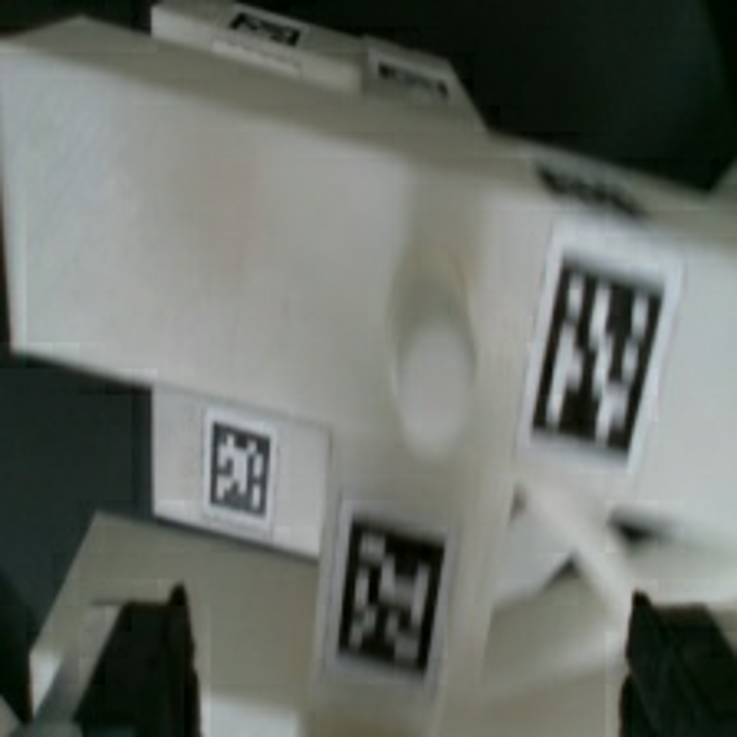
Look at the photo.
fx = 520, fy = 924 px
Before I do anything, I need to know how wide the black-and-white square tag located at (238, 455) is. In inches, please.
0.9 inches
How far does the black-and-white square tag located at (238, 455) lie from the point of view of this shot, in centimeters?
18.1 centimeters
